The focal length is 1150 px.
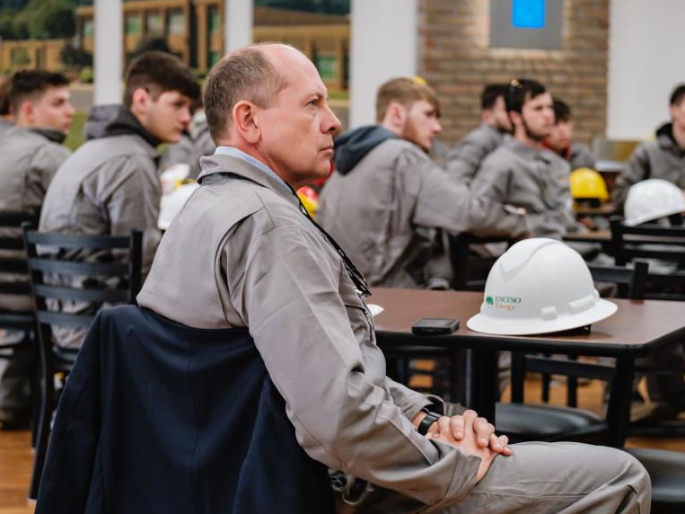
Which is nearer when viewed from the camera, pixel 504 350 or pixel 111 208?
pixel 504 350

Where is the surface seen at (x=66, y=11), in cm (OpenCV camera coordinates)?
(-210, -187, 883)

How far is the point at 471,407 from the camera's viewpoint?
288 cm

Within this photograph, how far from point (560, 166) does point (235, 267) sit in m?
4.49

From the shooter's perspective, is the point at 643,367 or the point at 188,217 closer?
the point at 188,217

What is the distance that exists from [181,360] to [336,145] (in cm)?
316

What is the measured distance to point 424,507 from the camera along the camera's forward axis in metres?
1.83

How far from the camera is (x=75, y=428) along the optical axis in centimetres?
185

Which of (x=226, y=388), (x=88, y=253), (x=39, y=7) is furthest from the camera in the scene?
(x=39, y=7)

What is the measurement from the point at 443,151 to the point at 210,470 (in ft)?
24.5

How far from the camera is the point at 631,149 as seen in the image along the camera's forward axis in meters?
9.89

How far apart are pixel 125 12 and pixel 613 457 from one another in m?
7.73

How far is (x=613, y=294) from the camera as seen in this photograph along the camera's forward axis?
5.05 m

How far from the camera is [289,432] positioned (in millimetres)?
1727

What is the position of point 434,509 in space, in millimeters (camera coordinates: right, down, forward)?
(145, 398, 1820)

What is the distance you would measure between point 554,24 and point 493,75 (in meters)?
0.69

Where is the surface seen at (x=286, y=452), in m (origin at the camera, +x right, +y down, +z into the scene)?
(-0.08, 0.29, 1.72)

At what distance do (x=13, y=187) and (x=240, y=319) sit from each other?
3553 mm

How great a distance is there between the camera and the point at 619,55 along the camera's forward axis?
10.2 metres

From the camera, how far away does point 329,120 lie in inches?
80.9

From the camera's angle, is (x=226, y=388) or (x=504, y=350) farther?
(x=504, y=350)

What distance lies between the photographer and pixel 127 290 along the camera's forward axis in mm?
3677

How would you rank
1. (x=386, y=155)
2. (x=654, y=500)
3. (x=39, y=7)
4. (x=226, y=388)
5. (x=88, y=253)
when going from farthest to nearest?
(x=39, y=7)
(x=386, y=155)
(x=88, y=253)
(x=654, y=500)
(x=226, y=388)
